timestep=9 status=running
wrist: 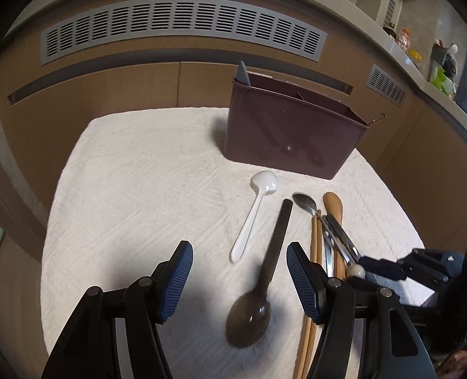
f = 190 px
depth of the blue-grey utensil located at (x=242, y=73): 16.8 centimeters
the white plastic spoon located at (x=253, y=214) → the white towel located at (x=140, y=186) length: 12.8 centimeters
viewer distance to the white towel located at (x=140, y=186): 19.2 centimeters
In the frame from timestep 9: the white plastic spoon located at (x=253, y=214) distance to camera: 19.5 centimeters
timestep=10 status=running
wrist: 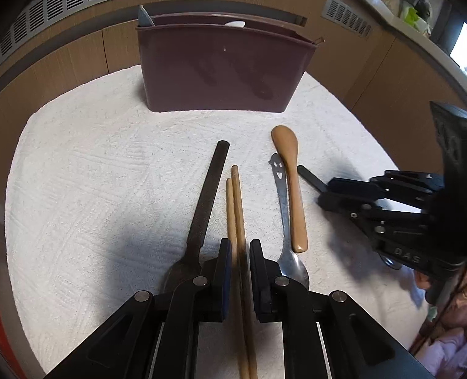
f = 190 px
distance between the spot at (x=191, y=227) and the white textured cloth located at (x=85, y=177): 11.7 centimeters
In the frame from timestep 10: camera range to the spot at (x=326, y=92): 29.9 centimeters
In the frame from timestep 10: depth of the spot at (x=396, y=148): 53.7 centimeters
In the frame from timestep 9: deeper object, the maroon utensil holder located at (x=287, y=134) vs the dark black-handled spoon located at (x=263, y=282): the maroon utensil holder
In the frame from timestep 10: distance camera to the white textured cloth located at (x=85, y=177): 13.8 centimeters
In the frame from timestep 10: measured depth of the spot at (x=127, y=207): 13.4 centimeters
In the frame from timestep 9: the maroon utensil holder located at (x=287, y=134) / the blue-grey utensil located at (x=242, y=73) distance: 9.0 centimeters
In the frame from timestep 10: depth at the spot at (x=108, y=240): 11.8 centimeters
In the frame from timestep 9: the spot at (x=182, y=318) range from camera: 11.5 centimeters
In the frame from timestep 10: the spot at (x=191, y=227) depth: 13.5 centimeters
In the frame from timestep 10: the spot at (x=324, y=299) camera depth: 6.3 centimeters
